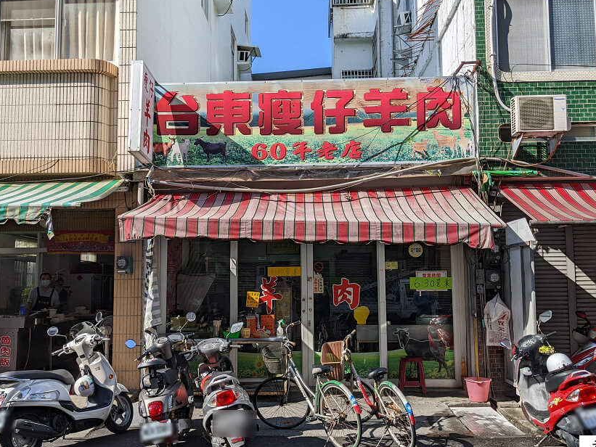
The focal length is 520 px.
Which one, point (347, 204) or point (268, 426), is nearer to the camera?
point (268, 426)

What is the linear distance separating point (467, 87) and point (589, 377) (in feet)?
16.9

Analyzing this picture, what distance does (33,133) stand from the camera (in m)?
8.80

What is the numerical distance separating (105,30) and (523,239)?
25.6 ft

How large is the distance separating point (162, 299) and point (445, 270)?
189 inches

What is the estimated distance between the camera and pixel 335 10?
2301cm

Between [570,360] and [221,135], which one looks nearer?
[570,360]

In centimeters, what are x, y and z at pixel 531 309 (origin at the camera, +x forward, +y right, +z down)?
(724, 328, 121)

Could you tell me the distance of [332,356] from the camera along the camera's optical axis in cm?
781

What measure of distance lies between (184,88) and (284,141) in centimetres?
195

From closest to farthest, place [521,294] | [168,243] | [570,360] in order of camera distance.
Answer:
1. [570,360]
2. [521,294]
3. [168,243]

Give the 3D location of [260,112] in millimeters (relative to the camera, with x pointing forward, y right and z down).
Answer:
(8838, -624, -1864)

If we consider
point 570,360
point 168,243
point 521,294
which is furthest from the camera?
point 168,243

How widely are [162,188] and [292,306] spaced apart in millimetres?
2959

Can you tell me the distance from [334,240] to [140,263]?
330cm

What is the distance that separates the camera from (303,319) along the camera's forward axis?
8736 millimetres

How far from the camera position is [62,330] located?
10337 millimetres

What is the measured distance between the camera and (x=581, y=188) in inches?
328

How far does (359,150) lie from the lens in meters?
8.66

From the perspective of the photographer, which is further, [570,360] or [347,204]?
[347,204]

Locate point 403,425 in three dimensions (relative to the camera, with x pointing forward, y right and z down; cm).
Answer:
(570, 118, 224)

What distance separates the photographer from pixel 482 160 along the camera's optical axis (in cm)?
837

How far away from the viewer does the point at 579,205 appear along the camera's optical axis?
25.3ft
